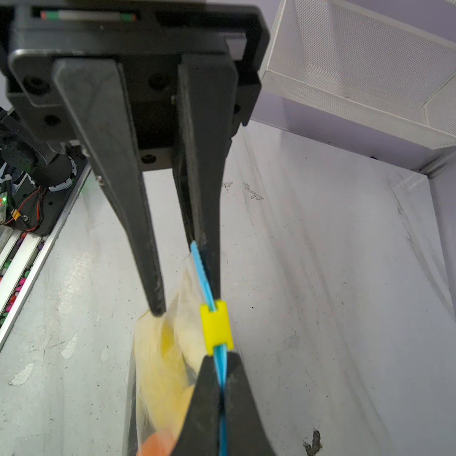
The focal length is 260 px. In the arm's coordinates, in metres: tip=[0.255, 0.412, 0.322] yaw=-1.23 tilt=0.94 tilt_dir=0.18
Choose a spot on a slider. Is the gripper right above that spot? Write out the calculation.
Slider: at (215, 326)
Spot straight below the gripper: (170, 357)
Gap right in the image ≈ -0.003 m
Gap up in the image ≈ 0.013 m
Image right, in the arm's axes = (cos(yaw), sin(yaw)) = (cos(-1.23), sin(-1.23)) = (0.334, -0.942)
Image up, in the arm's axes = (-sin(yaw), cos(yaw)) = (0.942, 0.334)
Move = gap right × image right + gap up × image up = -0.003 × (0.334, -0.942) + 0.013 × (0.942, 0.334) = (0.011, 0.007) m
Target = tip + move = (0.255, 0.412) + (0.011, 0.007) = (0.266, 0.419) m
Length of the move = √(0.011² + 0.007²) = 0.013 m
Lined up (within 0.02 m)? 0.013 < 0.02, so yes
